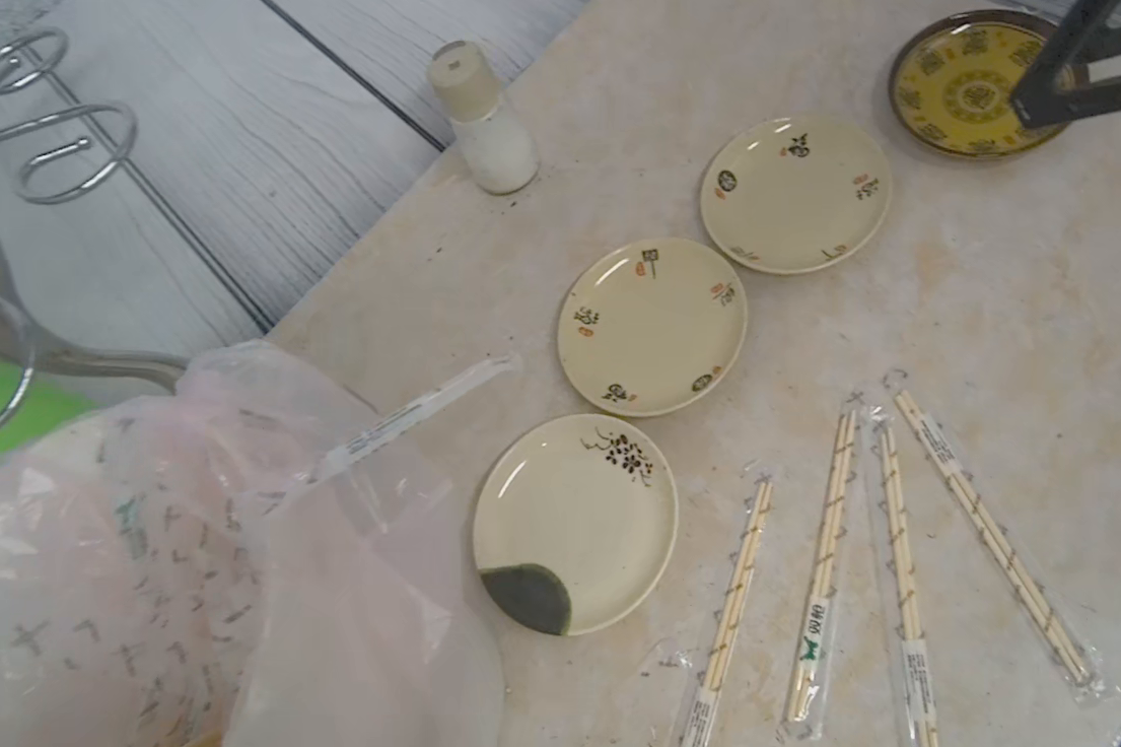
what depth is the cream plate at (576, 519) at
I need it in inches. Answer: The cream plate at (576, 519) sits about 19.0 inches away.
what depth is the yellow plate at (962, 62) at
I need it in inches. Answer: The yellow plate at (962, 62) sits about 22.5 inches away.
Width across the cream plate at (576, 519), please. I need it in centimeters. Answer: roughly 14.5 centimeters
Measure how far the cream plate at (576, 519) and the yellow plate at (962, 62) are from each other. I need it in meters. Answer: About 0.477 meters.
